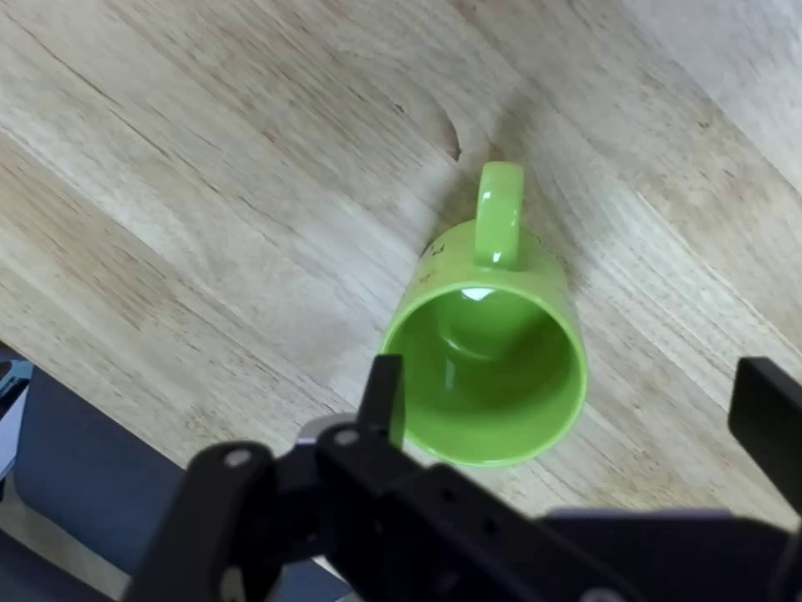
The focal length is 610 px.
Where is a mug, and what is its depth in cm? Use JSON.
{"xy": [484, 339], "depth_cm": 33.6}
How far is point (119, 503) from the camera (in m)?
0.742
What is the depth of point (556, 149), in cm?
29.9
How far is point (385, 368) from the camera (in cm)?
14.6
